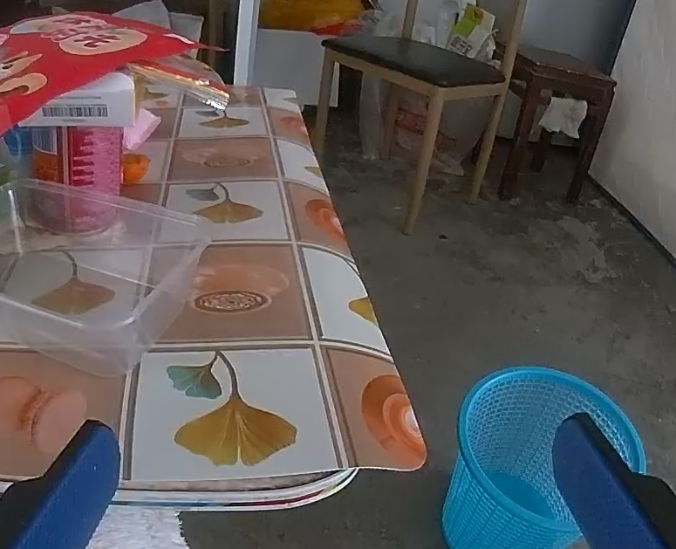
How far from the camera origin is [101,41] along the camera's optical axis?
0.26 metres

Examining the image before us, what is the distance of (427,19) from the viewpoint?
2257 millimetres

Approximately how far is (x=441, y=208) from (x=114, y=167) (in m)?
1.25

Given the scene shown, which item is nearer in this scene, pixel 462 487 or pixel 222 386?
pixel 222 386

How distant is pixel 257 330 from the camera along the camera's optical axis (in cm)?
28.6

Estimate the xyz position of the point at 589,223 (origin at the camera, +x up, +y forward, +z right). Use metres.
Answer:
(0.160, 1.568, 0.793)

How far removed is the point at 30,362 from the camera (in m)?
0.24

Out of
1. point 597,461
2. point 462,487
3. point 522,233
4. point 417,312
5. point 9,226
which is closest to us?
point 597,461

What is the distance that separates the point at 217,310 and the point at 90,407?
0.09 metres

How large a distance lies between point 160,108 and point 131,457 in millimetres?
463

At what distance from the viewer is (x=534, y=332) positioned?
3.582 ft

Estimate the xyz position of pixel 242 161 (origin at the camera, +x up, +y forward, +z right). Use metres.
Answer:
(0.100, 0.466, -0.084)

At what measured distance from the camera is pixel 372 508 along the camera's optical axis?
0.71 meters

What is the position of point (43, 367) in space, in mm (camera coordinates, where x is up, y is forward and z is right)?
(-47, 239, -148)

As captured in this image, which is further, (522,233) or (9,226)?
(522,233)

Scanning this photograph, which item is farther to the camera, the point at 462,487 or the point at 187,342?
the point at 462,487

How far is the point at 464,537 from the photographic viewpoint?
0.61m

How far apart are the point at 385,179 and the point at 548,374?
1034 mm

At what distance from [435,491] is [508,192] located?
1092mm

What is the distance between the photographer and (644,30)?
155.7cm

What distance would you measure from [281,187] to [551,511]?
57.8cm

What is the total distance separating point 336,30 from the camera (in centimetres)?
191.5

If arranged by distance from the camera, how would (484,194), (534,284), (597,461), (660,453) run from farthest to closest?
(484,194)
(534,284)
(660,453)
(597,461)
